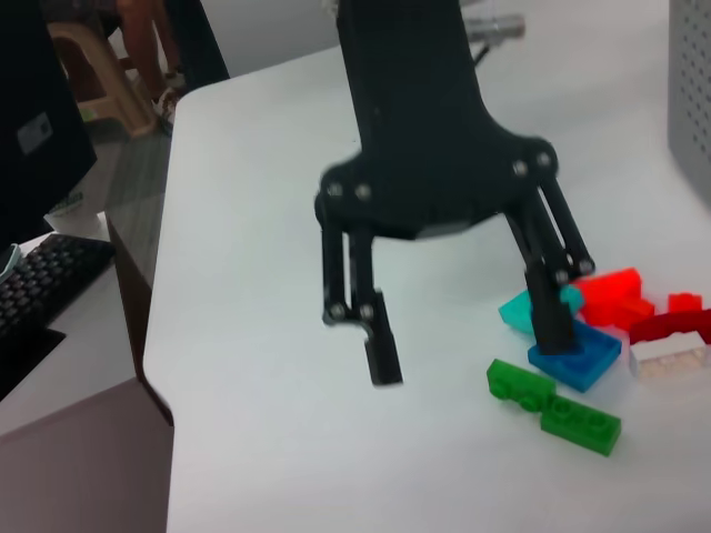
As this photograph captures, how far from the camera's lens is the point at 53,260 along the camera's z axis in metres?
0.867

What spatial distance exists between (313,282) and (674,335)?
0.212m

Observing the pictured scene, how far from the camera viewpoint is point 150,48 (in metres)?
2.370

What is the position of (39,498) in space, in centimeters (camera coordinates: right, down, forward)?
(-35.8, 25.3, 75.3)

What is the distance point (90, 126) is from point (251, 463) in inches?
98.15

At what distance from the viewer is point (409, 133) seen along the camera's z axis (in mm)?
218

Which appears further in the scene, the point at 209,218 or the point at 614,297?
the point at 209,218

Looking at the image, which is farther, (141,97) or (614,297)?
(141,97)

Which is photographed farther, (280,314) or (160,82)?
(160,82)

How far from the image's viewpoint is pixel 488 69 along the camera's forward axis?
58.4cm

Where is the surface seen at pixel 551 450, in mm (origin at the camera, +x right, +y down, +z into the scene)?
(86, 82, 308)

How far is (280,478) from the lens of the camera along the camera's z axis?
0.333 m

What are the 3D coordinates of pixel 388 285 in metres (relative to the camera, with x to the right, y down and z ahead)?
(0.016, 0.010, 0.415)

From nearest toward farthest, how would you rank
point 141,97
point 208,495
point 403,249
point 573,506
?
point 573,506, point 208,495, point 403,249, point 141,97

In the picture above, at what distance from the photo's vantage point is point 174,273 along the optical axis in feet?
1.565

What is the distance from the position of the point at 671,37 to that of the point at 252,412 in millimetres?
314

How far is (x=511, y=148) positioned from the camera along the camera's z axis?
0.221 meters

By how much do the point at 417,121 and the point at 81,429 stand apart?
2.090ft

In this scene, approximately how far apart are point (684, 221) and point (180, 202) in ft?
1.206

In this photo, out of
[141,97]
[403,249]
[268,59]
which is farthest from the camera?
[141,97]

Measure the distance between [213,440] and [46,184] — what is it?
22.62 inches

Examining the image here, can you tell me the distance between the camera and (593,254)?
39.2 centimetres

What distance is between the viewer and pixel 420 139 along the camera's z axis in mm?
218
